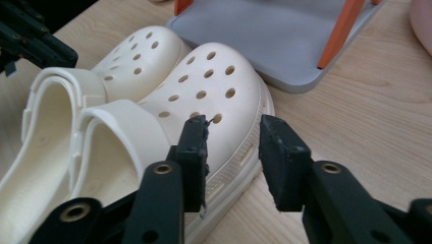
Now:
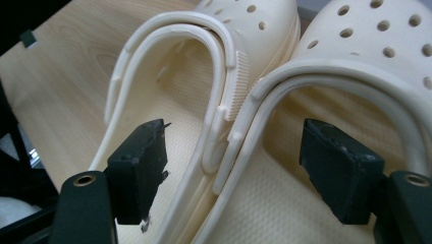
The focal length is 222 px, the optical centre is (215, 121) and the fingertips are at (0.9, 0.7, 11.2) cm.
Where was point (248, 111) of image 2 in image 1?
[80, 137]
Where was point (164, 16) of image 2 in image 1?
[46, 71]
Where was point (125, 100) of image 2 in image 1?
[35, 125]
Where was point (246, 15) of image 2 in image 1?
[131, 62]
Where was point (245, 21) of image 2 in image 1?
[127, 67]
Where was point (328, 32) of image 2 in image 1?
[175, 78]
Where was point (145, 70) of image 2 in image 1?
[51, 105]
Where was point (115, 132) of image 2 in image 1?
[29, 149]
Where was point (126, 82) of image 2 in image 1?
[35, 113]
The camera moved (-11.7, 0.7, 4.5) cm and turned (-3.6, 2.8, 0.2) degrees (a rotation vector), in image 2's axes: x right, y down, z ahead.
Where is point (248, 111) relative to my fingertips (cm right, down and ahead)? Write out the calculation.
Same point in image 1: (80, 137)
Lens distortion: small
With the camera's turn undone = (80, 137) rotated by (3.6, -2.8, -0.2) degrees = (65, 124)
Parallax in x = 65 - 248 = -183 px
Pixels from centre = 65 - 215 = -150 px
Depth = (focal length · move right - pixels from centre · move ahead) / parallax = (222 · (-11.7) - (-150) · 4.5) / (-183) = (-2597.4 - (-675)) / (-183) = -1922.4 / (-183) = 10.5 cm
Right of the camera = (x - centre x) · depth / focal length = (248 - 215) · 10.5 / 222 = 1.6 cm
Down from the camera = (y - centre y) · depth / focal length = (111 - 121) · 10.5 / 222 = -0.5 cm
From the fingertips = (right, down, depth) - fingertips = (1.6, -0.5, 10.5) - (0.9, 0.7, 11.2) = (0.7, -1.2, -0.7) cm
Between the fingers? maybe
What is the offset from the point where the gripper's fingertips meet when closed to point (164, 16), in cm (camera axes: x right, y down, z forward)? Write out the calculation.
Same point in image 1: (46, 71)
Lens distortion: small
With the camera's turn undone = (46, 71) rotated by (3.6, -2.8, -0.2) degrees = (25, 54)
Parallax in x = 25 - 164 = -139 px
Pixels from centre = 25 - 215 = -190 px
Depth = (focal length · move right - pixels from centre · move ahead) / parallax = (222 · (-11.7) - (-190) · 4.5) / (-139) = (-2597.4 - (-855)) / (-139) = -1742.4 / (-139) = 12.5 cm
Right of the camera = (x - centre x) · depth / focal length = (164 - 215) · 12.5 / 222 = -2.9 cm
Down from the camera = (y - centre y) · depth / focal length = (16 - 121) · 12.5 / 222 = -5.9 cm
From the fingertips = (right, down, depth) - fingertips = (-2.9, -5.9, 12.5) - (0.9, 0.7, 11.2) = (-3.8, -6.6, 1.3) cm
Between the fingers? no
